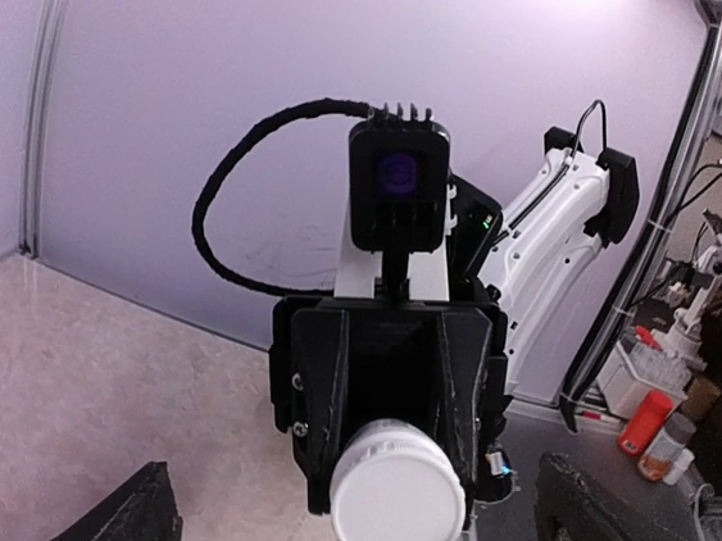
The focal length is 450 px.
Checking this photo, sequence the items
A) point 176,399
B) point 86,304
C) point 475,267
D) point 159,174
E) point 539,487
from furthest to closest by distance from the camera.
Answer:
point 159,174 → point 86,304 → point 176,399 → point 475,267 → point 539,487

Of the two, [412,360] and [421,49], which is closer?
[412,360]

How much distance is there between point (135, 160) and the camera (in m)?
0.65

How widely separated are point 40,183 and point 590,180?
2.800ft

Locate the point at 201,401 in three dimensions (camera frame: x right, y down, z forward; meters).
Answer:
(-0.192, 0.160, 0.511)

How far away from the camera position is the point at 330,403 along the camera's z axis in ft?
0.42

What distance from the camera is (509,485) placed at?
520 mm

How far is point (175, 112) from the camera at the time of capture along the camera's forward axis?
0.62 m

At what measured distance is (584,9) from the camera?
0.51 m

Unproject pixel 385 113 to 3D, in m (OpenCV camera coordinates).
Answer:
(0.008, -0.052, 0.145)

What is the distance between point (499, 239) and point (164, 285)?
0.59 m

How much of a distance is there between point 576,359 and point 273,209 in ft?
1.79

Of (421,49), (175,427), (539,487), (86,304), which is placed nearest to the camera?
(539,487)

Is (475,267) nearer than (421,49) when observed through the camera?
Yes

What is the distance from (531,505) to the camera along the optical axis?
0.49 m

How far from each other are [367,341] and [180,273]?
618 millimetres

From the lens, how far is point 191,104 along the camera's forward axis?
0.61 m

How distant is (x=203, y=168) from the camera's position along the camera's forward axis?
0.63 meters

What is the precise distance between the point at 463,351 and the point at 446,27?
534mm

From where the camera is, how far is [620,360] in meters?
0.77

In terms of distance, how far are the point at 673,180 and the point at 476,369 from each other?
0.62 m

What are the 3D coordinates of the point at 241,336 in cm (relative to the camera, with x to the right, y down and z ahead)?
(-20.0, 11.1, 74.0)

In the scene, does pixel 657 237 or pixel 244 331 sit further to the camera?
pixel 244 331
